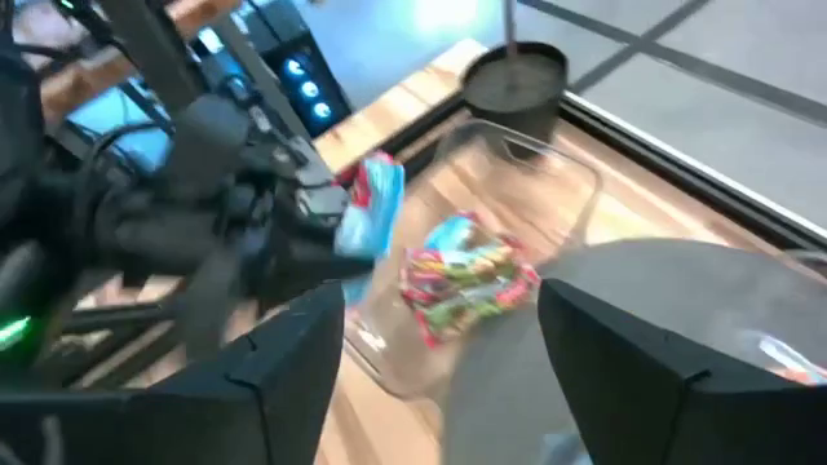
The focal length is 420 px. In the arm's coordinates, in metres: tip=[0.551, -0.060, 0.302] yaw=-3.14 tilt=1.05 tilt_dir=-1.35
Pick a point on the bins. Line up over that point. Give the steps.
Bins: at (406, 353)
Spot straight below the gripper: below the picture
Gap right in the picture ≈ -0.129 m
Gap up in the picture ≈ 0.111 m
Picture right, in the arm's axes = (cos(yaw), sin(yaw)) = (cos(-3.14), sin(-3.14)) = (-1.000, -0.002)
Picture up, in the arm's axes = (-sin(yaw), cos(yaw)) = (0.002, -1.000)
Move = gap right · picture right + gap up · picture up = -0.129 · (-1.000, -0.002) + 0.111 · (0.002, -1.000) = (0.129, -0.111) m
Goal = tip + move = (0.551, -0.060) + (0.129, -0.111) = (0.680, -0.171) m
Distance to move = √(0.129² + (-0.111)²) = 0.170 m
Lined up before moving (within 0.02 m)? 0.170 ≥ 0.02, so no
